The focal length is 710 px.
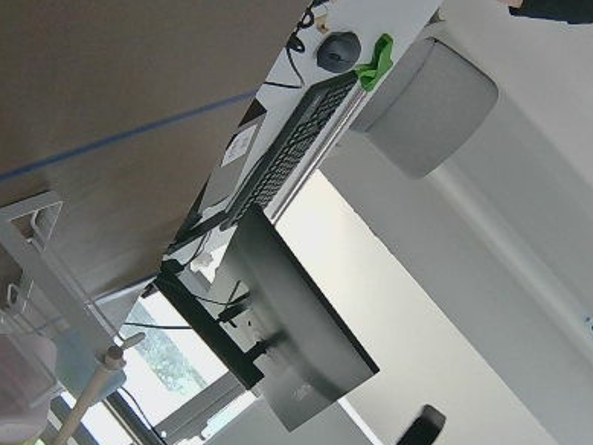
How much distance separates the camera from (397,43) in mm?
1399

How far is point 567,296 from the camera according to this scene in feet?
8.070

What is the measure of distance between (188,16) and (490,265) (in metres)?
2.117

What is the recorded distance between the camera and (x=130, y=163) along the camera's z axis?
0.758m

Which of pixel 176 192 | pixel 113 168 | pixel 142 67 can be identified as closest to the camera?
pixel 142 67

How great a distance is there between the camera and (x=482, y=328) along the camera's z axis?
2.405 m

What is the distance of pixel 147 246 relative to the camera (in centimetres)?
100.4

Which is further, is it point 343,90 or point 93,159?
point 343,90

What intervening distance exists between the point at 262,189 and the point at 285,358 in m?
0.414

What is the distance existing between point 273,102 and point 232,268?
0.945ft

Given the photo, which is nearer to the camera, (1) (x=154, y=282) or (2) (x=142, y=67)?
(2) (x=142, y=67)

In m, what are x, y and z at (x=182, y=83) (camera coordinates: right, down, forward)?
(-0.108, -0.132, 0.697)

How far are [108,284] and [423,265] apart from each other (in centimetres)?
159.9

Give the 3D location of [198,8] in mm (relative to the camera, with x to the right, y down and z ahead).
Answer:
(-80, -177, 612)

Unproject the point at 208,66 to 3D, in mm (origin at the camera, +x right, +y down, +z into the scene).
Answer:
(-85, -150, 706)

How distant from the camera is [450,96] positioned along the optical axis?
2128 millimetres

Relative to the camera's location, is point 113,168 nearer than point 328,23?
Yes

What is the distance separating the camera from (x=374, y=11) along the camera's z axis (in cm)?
118.7

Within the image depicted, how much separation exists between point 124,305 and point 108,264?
0.211 metres

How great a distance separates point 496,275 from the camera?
99.78 inches

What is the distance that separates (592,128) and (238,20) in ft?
7.158

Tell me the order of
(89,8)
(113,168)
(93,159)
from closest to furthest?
(89,8)
(93,159)
(113,168)

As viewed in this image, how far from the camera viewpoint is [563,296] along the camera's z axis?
245.8 centimetres
